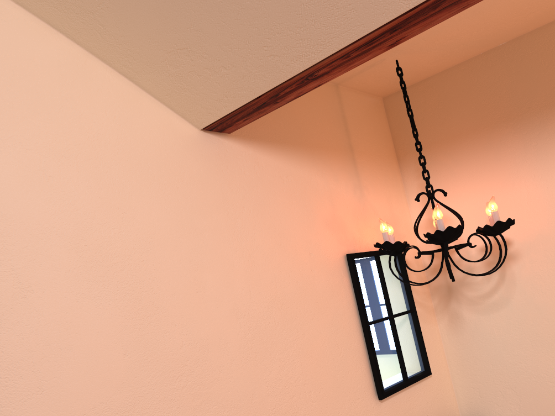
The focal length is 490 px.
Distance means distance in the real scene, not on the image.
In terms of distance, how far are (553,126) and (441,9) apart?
4.18ft

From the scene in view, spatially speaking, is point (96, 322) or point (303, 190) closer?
point (96, 322)

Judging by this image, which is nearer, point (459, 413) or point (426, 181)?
point (426, 181)

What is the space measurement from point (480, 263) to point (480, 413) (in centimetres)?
77

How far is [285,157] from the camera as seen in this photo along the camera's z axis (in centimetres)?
208

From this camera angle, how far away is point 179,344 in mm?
1493

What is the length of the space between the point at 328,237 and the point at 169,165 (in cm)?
80

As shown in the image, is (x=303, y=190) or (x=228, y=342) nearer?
(x=228, y=342)

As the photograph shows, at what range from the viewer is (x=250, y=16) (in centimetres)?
133

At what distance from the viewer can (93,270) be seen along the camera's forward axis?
1.37 meters

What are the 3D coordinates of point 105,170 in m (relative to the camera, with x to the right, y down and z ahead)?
(-0.52, -0.11, 1.48)

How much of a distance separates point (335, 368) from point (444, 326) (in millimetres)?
883

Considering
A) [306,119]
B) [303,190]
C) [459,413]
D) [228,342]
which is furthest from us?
[459,413]

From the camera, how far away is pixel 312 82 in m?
1.53

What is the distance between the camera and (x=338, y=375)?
1951mm

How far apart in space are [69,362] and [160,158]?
0.69 metres

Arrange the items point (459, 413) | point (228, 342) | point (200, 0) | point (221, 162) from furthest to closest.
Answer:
point (459, 413) → point (221, 162) → point (228, 342) → point (200, 0)

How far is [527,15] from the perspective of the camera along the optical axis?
2137 millimetres

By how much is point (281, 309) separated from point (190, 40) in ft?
3.23

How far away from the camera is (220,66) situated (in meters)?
1.50

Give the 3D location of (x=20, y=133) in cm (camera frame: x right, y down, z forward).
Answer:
(-69, -20, 134)

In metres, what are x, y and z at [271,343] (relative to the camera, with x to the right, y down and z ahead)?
(-0.02, 0.49, 1.75)

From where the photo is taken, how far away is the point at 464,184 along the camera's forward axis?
247 centimetres
